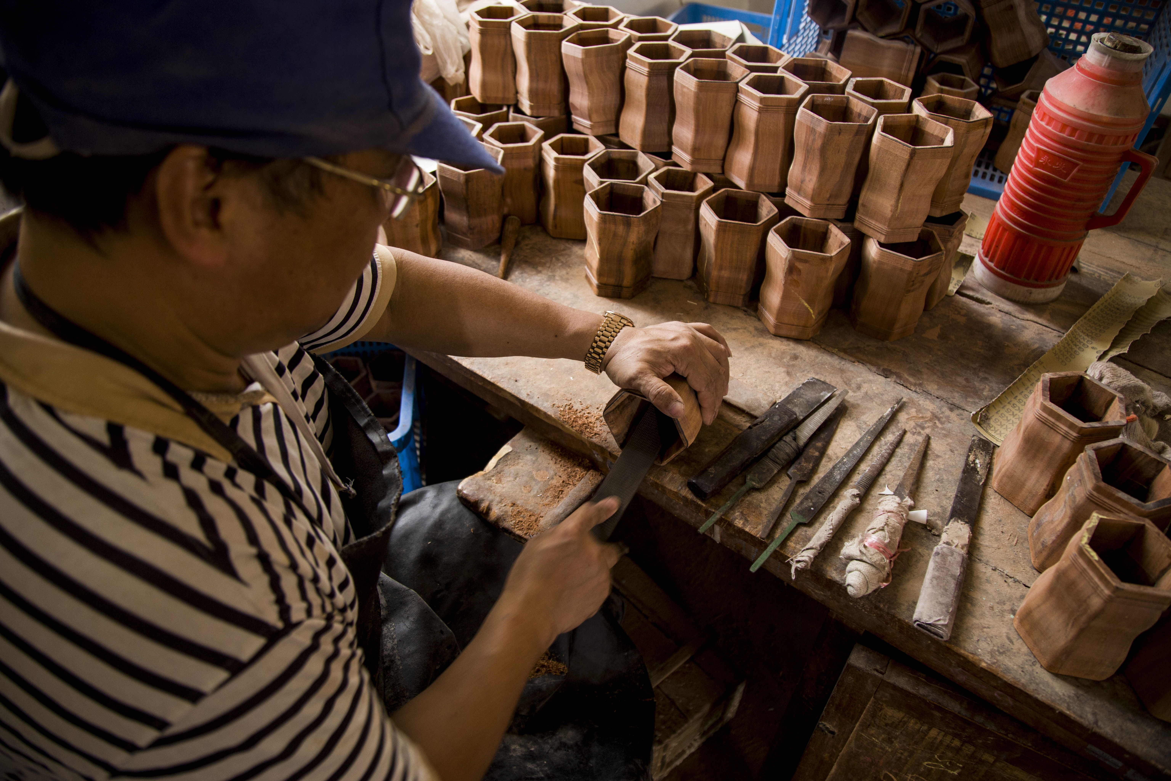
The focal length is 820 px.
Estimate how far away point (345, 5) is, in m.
0.397
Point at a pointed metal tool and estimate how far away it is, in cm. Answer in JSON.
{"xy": [828, 484], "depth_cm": 75.2}
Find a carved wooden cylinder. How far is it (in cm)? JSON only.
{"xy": [1054, 436], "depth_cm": 69.0}
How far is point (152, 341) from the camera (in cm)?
44.3
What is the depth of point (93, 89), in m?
0.376
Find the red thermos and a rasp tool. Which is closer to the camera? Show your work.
Red thermos: at (1067, 171), depth: about 89.6 cm
Rasp tool: at (952, 546), depth: about 70.4 cm
Compare the depths: 70.4 < 89.6
Closer to the camera: rasp tool
